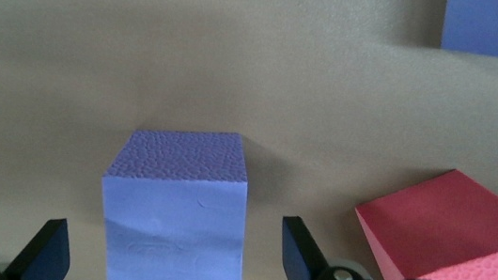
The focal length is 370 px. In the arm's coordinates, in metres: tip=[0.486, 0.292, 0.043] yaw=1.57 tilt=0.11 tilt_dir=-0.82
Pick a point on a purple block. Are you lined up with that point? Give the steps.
Purple block: pixel (175, 226)
Spot straight below the gripper: (175, 224)
Offset right in the image ≈ 0.003 m
Offset up in the image ≈ 0.009 m
Image right, in the arm's axes = (cos(yaw), sin(yaw)) = (cos(1.57), sin(1.57)) = (0.001, 1.000)
Image up, in the arm's axes = (-sin(yaw), cos(yaw)) = (-1.000, 0.001)
Move = offset right × image right + offset up × image up = 0.003 × (0.001, 1.000) + 0.009 × (-1.000, 0.001) = (-0.009, 0.003) m
Target = tip + move = (0.486, 0.292) + (-0.009, 0.003) = (0.477, 0.295) m
Length of the move = √((-0.009)² + 0.003²) = 0.009 m
Lined up (within 0.02 m)? 0.009 < 0.02, so yes
